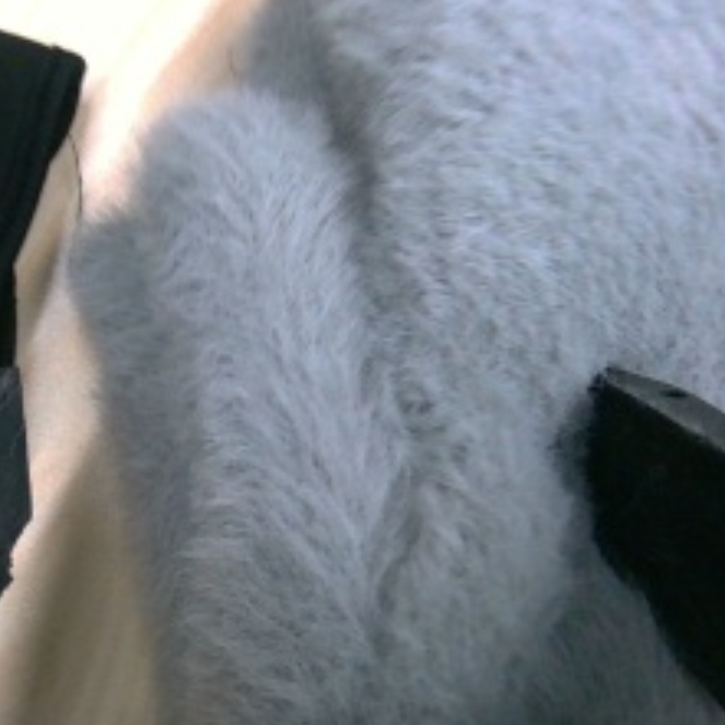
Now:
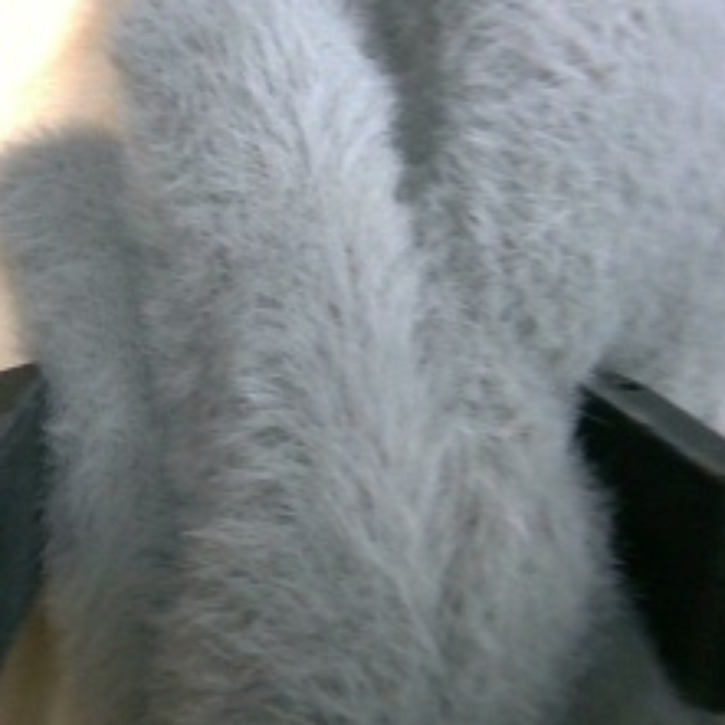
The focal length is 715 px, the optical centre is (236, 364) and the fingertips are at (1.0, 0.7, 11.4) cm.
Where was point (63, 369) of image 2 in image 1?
[142, 414]
